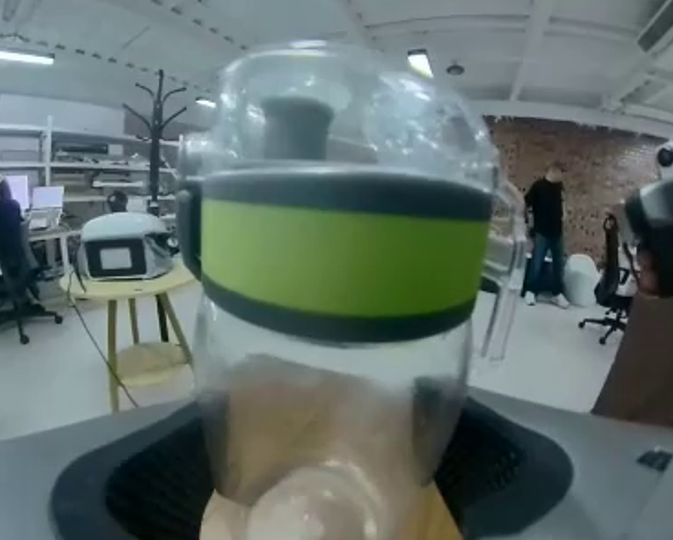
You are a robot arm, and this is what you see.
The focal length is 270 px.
Depth-wise, which is further back, the spot at [505, 167] or the spot at [293, 35]?
Options: the spot at [293, 35] | the spot at [505, 167]
the spot at [505, 167]
Is it the case that the spot at [545, 50] is closer to the camera than the spot at [112, 167]?
Options: Yes | No
Yes
Judging by depth only, is the spot at [139, 324] nearer to the viewer than the spot at [445, 48]?
Options: Yes | No
Yes
What is the depth value of the spot at [512, 383]?
Options: 5 ft | 3 ft
5 ft
